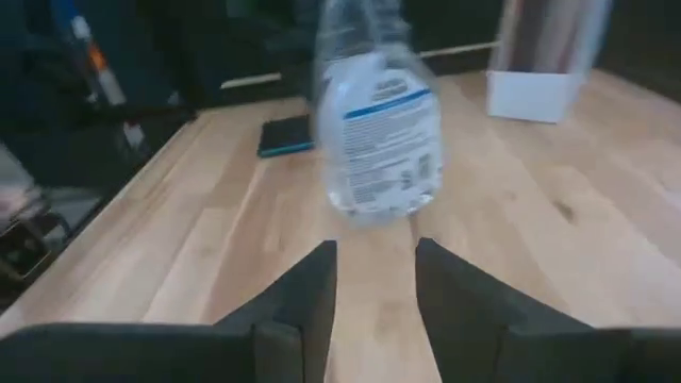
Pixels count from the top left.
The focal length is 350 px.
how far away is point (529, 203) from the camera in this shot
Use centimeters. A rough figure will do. Around 32 centimeters.
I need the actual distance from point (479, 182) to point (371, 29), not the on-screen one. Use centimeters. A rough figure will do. Around 19 centimeters, point to point.
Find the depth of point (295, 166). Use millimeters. Approximately 444 millimeters.
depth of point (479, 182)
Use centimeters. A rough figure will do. About 36 centimeters.
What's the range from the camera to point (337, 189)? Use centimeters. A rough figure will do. Roughly 30 centimeters.
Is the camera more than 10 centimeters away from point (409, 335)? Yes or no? Yes.
